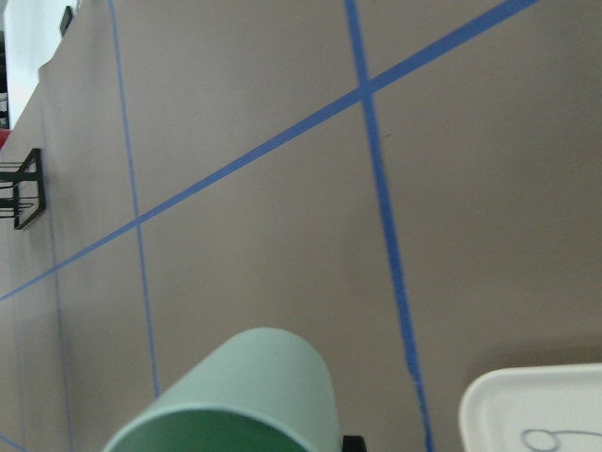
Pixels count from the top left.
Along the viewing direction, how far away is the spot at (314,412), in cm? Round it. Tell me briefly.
That's 13 centimeters.
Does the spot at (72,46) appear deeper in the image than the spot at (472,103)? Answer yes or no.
Yes.
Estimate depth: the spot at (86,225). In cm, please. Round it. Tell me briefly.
The camera is 66 centimeters from the spot at (86,225).
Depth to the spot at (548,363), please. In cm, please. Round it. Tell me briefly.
Approximately 23 centimeters.
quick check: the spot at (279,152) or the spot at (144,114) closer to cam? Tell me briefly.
Should be the spot at (279,152).
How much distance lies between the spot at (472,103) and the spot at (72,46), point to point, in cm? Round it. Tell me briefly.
Around 65 centimeters, point to point.
